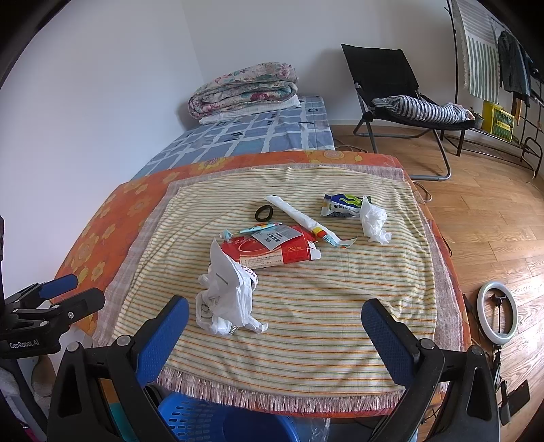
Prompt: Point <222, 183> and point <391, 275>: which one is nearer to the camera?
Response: point <391, 275>

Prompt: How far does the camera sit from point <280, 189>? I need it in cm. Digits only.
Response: 46.1

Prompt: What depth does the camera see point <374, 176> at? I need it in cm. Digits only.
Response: 44.9

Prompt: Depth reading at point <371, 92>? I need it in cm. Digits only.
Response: 103.9

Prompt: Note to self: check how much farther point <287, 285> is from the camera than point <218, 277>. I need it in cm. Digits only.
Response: 6.8

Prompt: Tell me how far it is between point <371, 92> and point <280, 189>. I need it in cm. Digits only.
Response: 121.0

